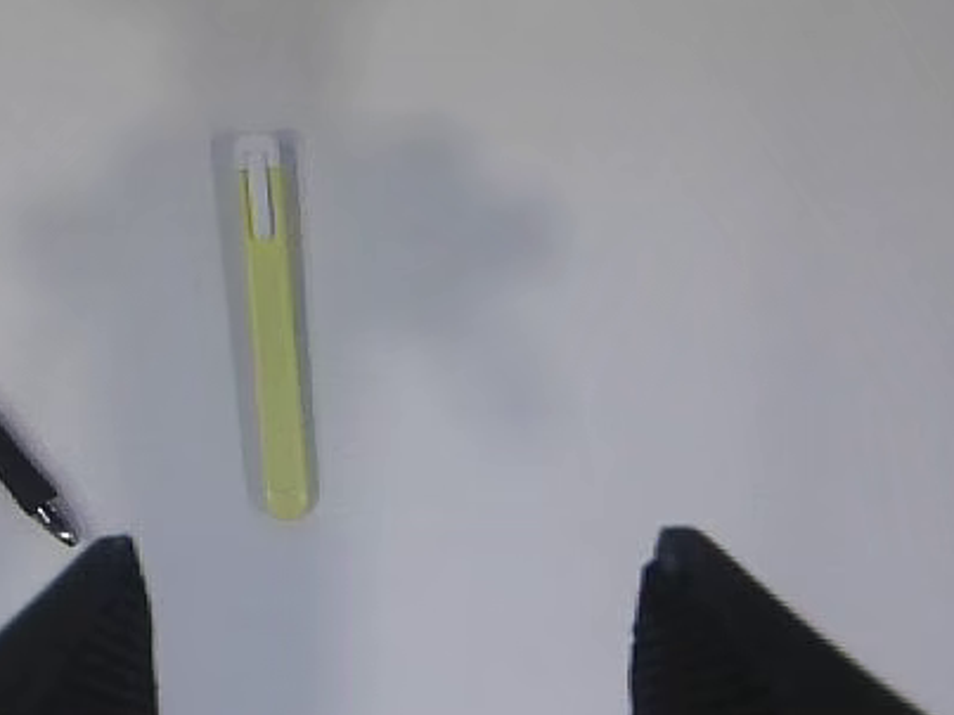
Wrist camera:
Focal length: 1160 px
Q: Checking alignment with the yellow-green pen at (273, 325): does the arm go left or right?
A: left
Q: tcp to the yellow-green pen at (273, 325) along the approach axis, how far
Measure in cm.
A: 24.8 centimeters
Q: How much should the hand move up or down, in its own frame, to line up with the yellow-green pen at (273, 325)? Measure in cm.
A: down 8.6 centimeters
